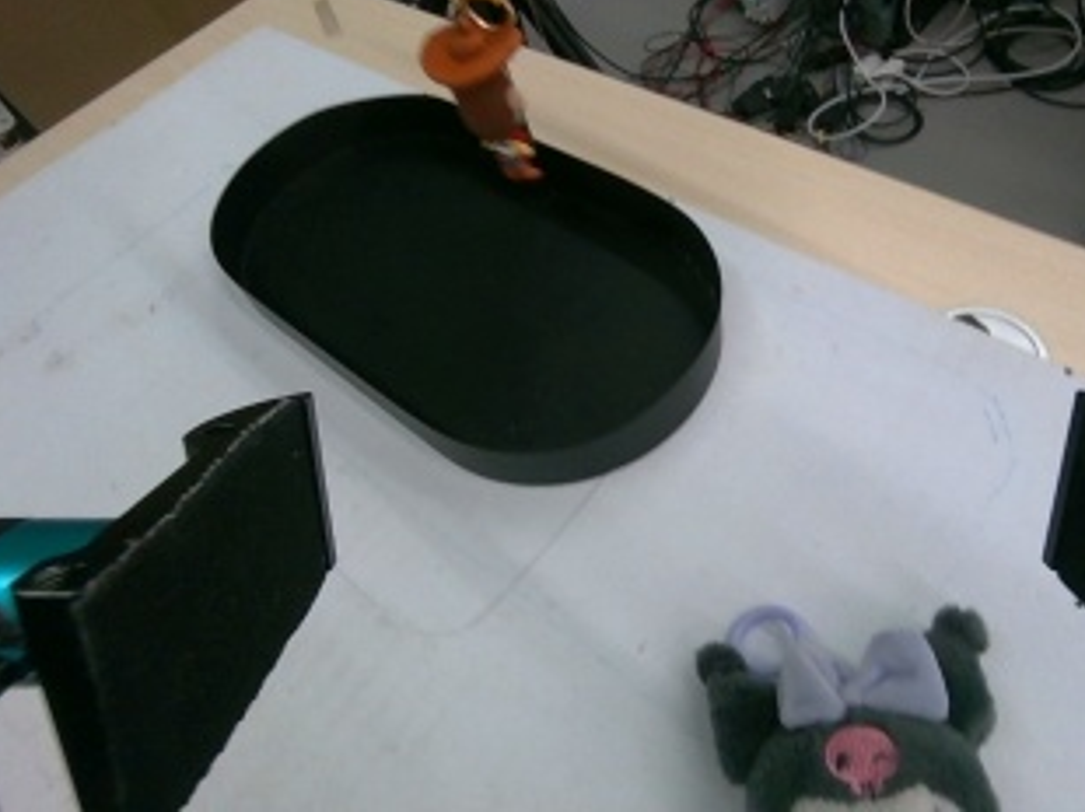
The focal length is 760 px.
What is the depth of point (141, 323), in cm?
41.0
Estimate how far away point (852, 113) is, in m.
1.33
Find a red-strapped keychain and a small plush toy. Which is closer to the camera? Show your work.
Red-strapped keychain: pixel (467, 50), depth ≈ 28.3 cm
Small plush toy: pixel (848, 736), depth ≈ 20.6 cm
Depths: 20.6 < 28.3
Answer: small plush toy
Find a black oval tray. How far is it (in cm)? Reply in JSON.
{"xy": [505, 299], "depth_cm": 37.6}
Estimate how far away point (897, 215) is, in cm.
39.5
